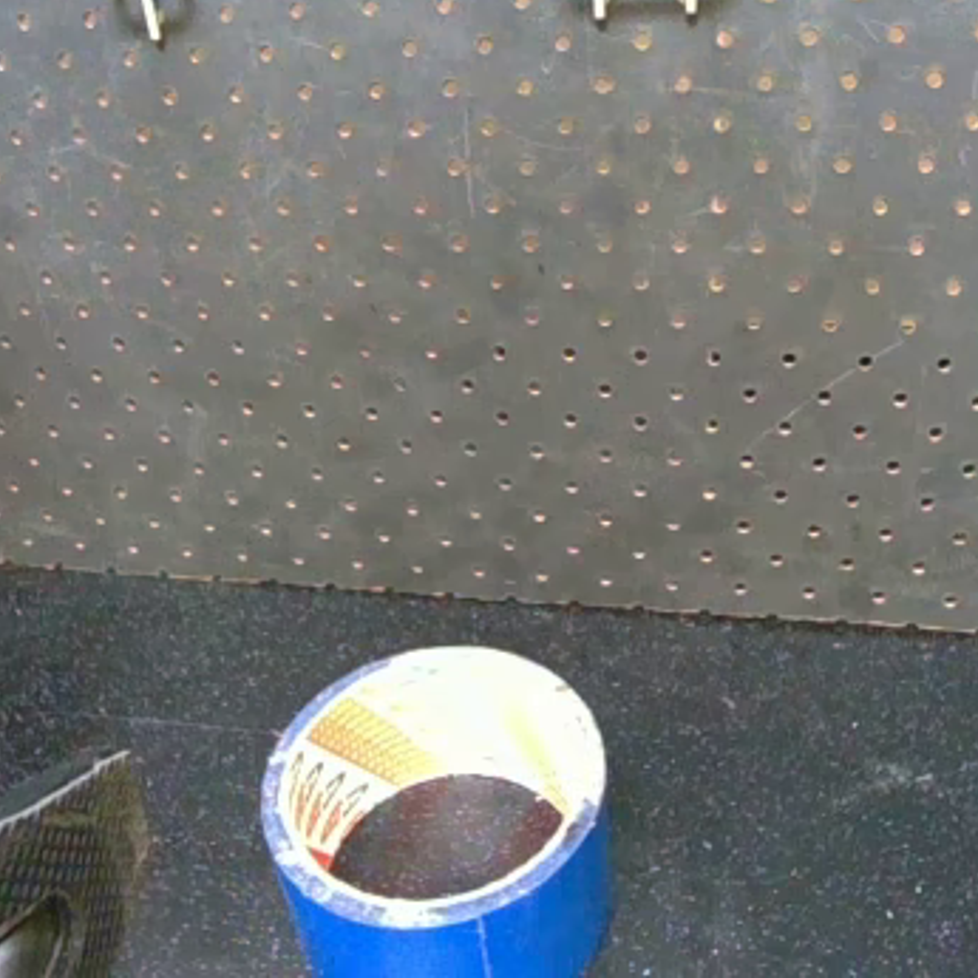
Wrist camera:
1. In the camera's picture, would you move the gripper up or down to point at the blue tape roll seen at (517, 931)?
Needs to go down.
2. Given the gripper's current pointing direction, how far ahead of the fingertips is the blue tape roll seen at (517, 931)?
The blue tape roll seen at (517, 931): 6 centimeters.
